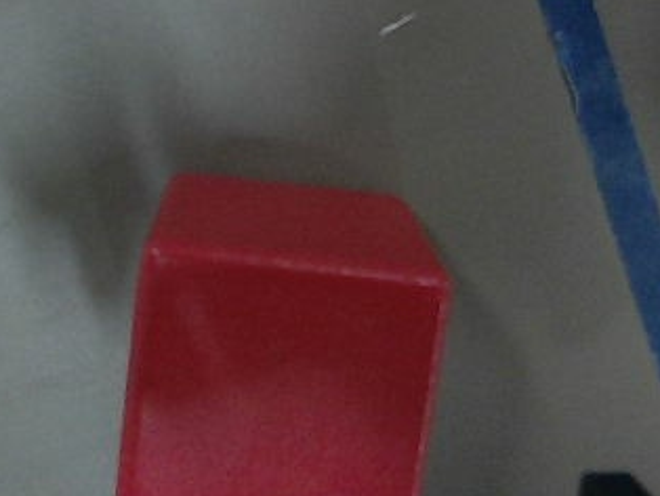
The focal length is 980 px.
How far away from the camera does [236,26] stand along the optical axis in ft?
0.620

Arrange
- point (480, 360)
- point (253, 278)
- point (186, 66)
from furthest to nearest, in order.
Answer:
point (480, 360) → point (186, 66) → point (253, 278)

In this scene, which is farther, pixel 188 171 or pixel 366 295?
pixel 188 171

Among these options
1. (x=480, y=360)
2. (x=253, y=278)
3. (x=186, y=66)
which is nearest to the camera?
(x=253, y=278)

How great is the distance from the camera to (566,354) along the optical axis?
215 millimetres

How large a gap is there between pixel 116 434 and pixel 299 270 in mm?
85

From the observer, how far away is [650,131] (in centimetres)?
20.1

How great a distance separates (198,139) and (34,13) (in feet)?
0.135

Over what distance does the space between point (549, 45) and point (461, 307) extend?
56 mm

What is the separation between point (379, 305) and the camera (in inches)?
6.16

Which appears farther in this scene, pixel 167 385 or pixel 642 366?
pixel 642 366

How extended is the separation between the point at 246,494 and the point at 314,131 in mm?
72

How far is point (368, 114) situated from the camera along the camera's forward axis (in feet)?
0.645

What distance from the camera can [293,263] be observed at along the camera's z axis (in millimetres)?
154

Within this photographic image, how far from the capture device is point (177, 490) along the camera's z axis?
0.164 meters

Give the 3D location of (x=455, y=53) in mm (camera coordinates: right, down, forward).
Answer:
(24, -38, 194)

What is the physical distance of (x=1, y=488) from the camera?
0.220 m

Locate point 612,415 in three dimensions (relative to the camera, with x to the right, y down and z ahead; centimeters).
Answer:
(5.9, 3.5, 22.0)

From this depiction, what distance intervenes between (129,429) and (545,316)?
93 millimetres

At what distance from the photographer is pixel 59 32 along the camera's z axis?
187 millimetres

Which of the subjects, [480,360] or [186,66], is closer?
[186,66]

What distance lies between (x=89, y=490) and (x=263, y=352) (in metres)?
0.086

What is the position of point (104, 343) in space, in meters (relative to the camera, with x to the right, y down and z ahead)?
(-0.048, 0.021, 0.210)
